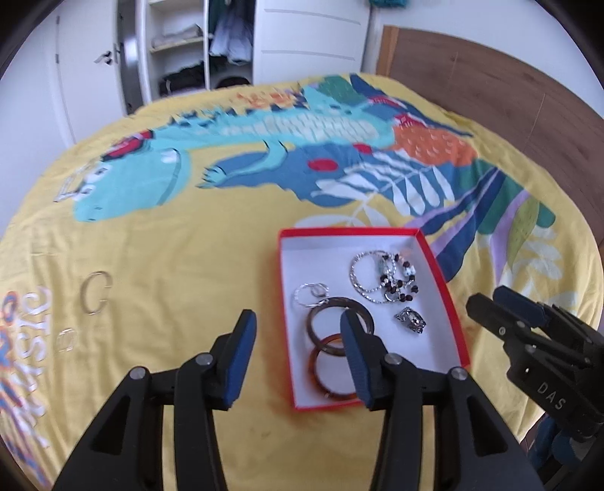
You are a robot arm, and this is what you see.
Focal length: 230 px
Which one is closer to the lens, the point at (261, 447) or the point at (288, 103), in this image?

The point at (261, 447) is closer to the camera.

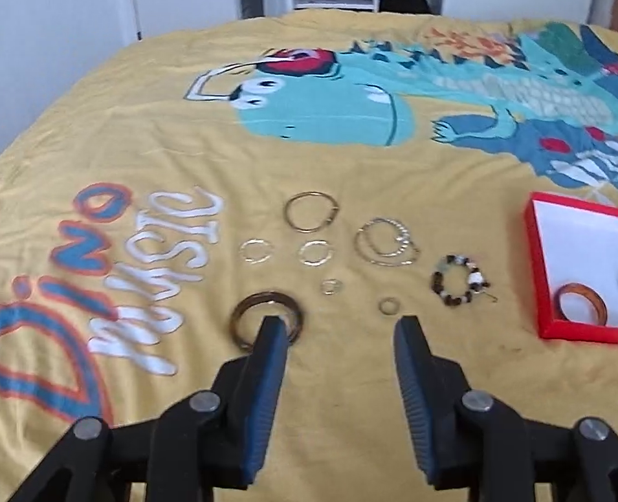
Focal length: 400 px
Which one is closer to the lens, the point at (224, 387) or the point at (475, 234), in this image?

The point at (224, 387) is closer to the camera.

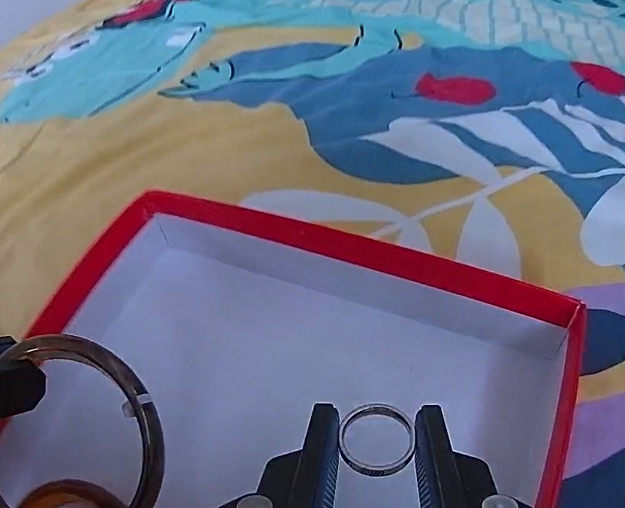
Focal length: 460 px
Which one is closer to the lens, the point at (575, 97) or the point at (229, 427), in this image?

The point at (229, 427) is closer to the camera.

